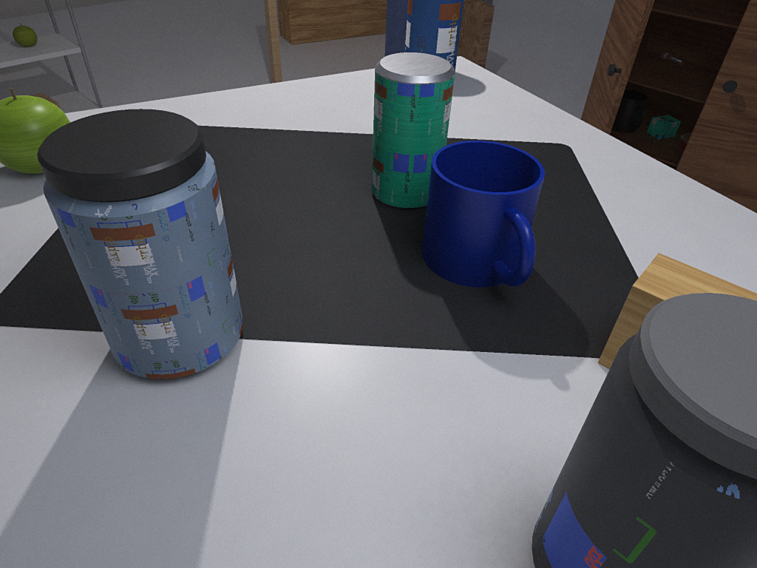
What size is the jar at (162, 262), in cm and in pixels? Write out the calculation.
True size: about 15.7 cm
Edges: (102, 112), (205, 368)
Apparent size = sqrt((205 - 102)^2 + (368 - 112)^2) = 276 px
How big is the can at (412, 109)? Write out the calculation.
True size: about 13.2 cm
Edges: (409, 209), (415, 52)
Apparent size = sqrt((415 - 409)^2 + (209 - 52)^2) = 157 px
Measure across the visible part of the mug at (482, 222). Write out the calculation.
True size: about 11.5 cm
Edges: (475, 286), (491, 141)
Apparent size = sqrt((491 - 475)^2 + (286 - 141)^2) = 146 px
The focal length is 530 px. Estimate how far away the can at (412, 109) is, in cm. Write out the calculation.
Depth = focal length * true size / apparent size = 530 * 13.2 / 157 = 44.6 cm
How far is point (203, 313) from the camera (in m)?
0.310
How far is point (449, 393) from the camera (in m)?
0.334
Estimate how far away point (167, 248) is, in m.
0.271
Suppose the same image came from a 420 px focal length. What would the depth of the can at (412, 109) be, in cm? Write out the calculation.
Depth = focal length * true size / apparent size = 420 * 13.2 / 157 = 35.3 cm
